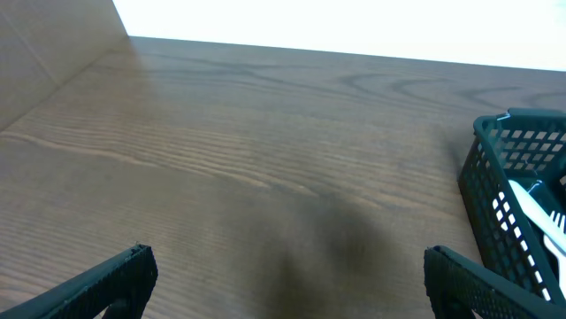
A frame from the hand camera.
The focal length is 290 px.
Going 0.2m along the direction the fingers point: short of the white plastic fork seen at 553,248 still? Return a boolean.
False
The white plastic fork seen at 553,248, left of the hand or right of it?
Right.
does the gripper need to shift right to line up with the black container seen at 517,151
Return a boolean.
True
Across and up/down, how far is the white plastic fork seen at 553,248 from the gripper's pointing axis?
0.263m right, 0.128m down.
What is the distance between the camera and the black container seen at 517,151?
0.319m.
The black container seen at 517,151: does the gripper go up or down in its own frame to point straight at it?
Down.
